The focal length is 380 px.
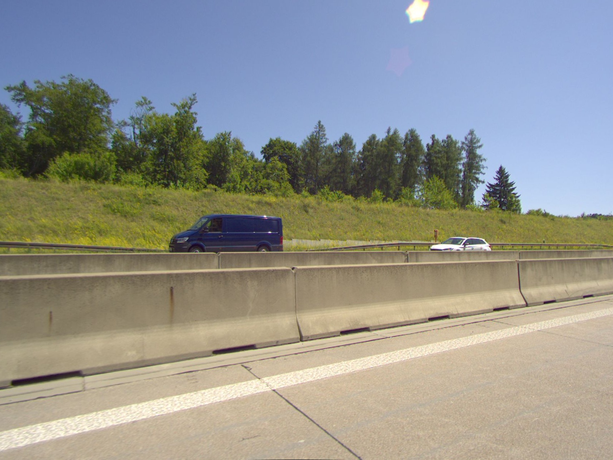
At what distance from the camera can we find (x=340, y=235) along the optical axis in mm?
36073

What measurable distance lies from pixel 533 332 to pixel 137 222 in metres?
27.0

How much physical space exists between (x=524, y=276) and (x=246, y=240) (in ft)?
44.7

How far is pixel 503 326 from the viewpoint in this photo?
246 inches

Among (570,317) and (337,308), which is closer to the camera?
(337,308)

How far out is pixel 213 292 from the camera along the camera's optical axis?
4848 mm

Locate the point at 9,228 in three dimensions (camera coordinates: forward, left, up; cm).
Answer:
(2292, 1827, 10)

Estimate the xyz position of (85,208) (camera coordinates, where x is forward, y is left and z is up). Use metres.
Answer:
(27.35, 16.17, 1.51)

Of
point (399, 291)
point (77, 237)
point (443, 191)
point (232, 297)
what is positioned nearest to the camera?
point (232, 297)

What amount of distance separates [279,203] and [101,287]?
34.2 meters

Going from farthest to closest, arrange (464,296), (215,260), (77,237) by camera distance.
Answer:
(77,237) > (215,260) > (464,296)

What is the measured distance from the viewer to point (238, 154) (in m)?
59.5

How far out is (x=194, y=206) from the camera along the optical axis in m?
32.7

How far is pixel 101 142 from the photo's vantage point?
195 ft

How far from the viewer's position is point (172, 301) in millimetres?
4555

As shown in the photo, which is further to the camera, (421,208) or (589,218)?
(589,218)

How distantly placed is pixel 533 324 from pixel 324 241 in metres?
22.4

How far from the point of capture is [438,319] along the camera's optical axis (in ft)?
22.1

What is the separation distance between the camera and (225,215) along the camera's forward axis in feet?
109

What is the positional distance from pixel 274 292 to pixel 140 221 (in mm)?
25687

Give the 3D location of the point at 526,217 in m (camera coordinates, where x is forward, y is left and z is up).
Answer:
(62.91, -36.30, 1.89)

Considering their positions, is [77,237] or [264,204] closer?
[77,237]

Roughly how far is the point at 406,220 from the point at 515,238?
1785cm
